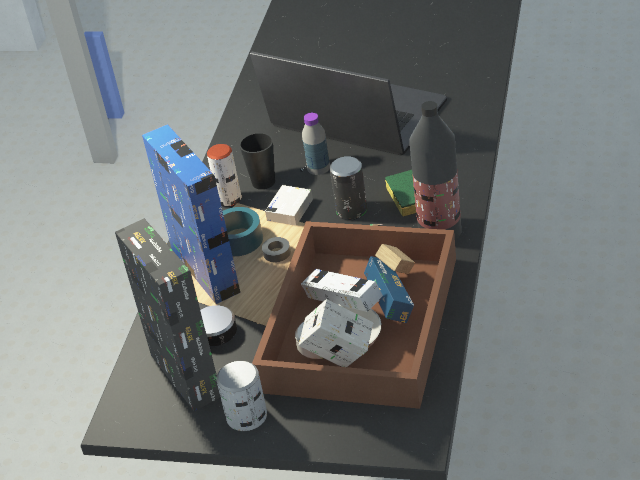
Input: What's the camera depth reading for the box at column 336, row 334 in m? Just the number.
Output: 2.3
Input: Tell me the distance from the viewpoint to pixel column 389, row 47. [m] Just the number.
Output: 3.2
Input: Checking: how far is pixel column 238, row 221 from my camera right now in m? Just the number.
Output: 2.7
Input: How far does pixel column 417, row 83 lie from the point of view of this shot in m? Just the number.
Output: 3.1
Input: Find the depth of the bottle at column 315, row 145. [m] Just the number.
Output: 2.8
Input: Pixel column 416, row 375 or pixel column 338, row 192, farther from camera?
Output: pixel column 338, row 192
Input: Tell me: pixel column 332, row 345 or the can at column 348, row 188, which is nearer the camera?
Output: pixel column 332, row 345
